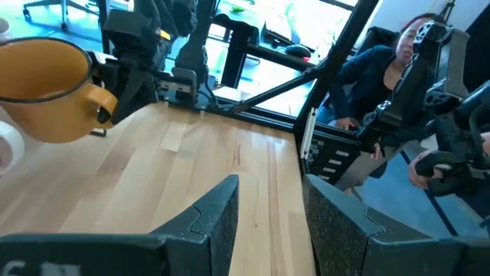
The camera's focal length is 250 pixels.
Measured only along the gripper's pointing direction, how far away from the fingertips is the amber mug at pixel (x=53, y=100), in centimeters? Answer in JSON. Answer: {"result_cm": 17.6}
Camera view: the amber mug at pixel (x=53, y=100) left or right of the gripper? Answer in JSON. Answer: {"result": "left"}
